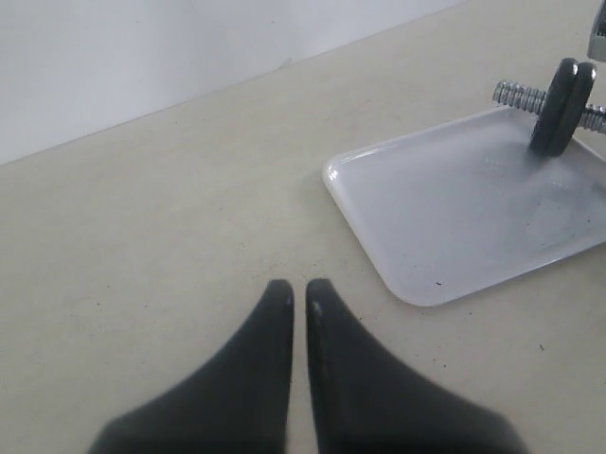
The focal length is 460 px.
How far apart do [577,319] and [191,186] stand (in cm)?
36.6

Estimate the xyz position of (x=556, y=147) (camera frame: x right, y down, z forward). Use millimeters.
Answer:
(230, -53, 425)

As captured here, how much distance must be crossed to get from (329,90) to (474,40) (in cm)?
24.0

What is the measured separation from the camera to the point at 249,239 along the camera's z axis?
17.06 inches

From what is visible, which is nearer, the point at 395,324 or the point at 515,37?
the point at 395,324

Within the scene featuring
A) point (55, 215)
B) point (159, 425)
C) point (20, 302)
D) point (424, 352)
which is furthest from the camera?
point (55, 215)

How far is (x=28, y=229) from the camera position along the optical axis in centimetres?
45.7

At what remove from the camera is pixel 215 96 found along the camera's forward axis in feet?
1.988

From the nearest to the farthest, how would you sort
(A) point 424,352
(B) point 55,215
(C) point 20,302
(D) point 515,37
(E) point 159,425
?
(E) point 159,425 → (A) point 424,352 → (C) point 20,302 → (B) point 55,215 → (D) point 515,37

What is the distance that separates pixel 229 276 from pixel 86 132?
28.6 cm

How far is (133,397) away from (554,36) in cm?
69.6

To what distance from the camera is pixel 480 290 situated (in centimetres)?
38.2

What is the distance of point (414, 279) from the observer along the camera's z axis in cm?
39.1

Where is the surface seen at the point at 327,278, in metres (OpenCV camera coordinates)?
(0.022, 0.062, 0.399)

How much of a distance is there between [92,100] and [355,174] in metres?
0.311

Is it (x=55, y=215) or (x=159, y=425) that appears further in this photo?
(x=55, y=215)

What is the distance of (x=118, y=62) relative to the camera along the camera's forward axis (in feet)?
1.714

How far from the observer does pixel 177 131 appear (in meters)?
0.558

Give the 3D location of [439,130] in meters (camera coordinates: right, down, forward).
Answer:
(0.156, -0.086, 0.526)

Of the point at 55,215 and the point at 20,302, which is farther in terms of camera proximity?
the point at 55,215

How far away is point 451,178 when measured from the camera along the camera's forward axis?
47.4 centimetres

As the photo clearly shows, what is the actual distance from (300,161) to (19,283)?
28.9 cm

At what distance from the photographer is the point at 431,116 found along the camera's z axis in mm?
552
